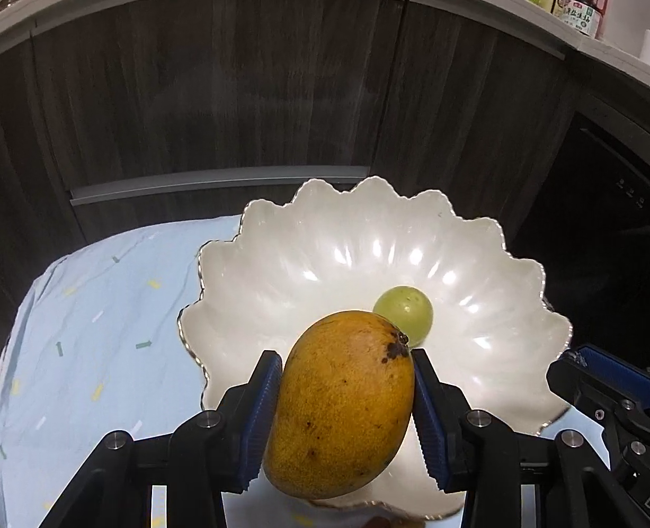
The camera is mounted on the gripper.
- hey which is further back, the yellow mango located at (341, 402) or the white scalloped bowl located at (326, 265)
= white scalloped bowl
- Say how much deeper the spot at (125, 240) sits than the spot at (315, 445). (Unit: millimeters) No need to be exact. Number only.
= 222
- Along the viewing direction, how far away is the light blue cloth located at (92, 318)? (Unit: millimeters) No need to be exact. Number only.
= 239
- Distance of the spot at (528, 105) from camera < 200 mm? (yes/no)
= No
